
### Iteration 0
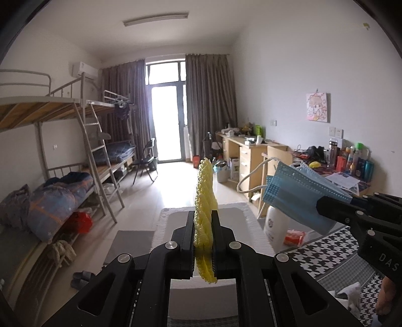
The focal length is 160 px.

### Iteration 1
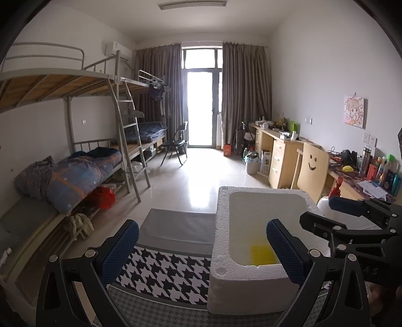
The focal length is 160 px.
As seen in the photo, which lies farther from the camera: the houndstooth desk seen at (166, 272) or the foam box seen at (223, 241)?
the houndstooth desk
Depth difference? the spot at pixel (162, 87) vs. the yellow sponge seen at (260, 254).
about 2.17 m
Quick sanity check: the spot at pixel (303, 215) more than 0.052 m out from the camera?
yes
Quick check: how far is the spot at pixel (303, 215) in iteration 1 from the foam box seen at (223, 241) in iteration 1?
about 0.09 m
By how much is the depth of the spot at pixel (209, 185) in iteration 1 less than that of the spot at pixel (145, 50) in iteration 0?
0.52 m
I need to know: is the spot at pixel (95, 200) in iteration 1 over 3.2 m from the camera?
no
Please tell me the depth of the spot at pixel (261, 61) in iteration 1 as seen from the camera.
about 2.74 m
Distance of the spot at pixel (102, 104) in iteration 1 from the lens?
about 2.28 m
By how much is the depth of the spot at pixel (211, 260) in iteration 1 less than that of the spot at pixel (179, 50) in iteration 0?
2.69 m
